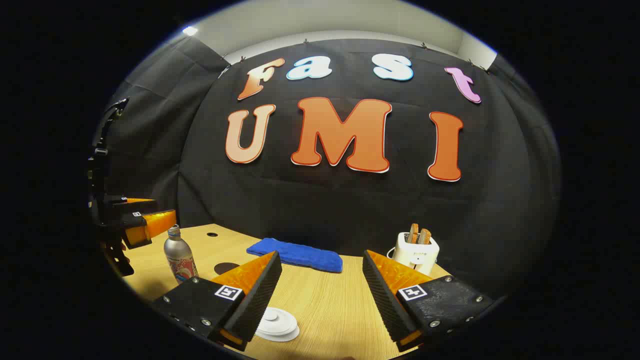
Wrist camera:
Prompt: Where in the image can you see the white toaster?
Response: (416, 254)

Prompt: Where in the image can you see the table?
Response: (325, 305)

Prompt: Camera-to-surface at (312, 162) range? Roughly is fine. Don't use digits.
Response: sixty-one centimetres

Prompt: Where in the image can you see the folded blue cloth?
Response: (296, 255)

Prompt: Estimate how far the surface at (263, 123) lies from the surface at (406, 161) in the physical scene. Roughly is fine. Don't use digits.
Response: sixty-four centimetres

